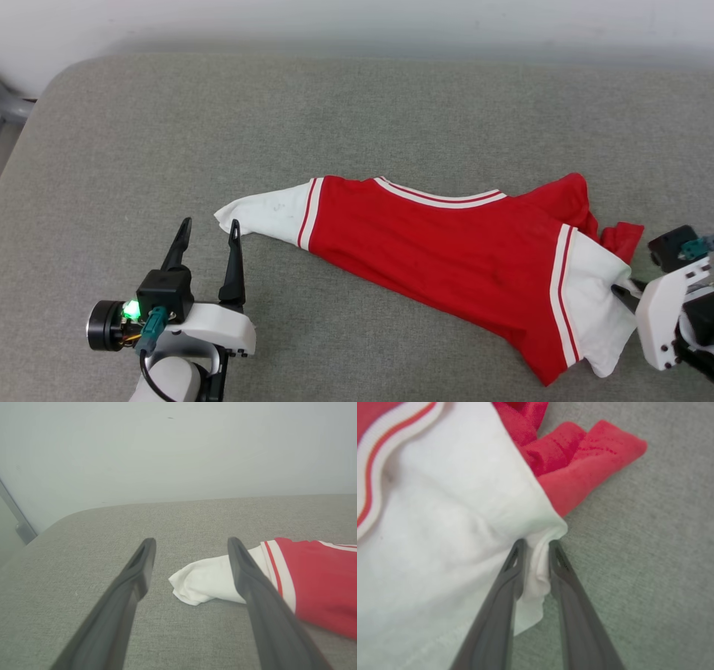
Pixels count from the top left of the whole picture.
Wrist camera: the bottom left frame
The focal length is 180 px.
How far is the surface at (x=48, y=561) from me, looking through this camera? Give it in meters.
Somewhere near 0.308 meters.
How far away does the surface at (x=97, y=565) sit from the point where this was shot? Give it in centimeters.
27.6 centimeters, roughly.
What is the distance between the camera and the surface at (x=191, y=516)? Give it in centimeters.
35.3 centimeters from the camera.
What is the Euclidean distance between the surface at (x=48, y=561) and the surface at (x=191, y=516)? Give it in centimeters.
Straight line: 24.8 centimeters.
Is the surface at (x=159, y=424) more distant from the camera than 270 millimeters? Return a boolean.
True
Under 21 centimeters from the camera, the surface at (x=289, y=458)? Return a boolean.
False
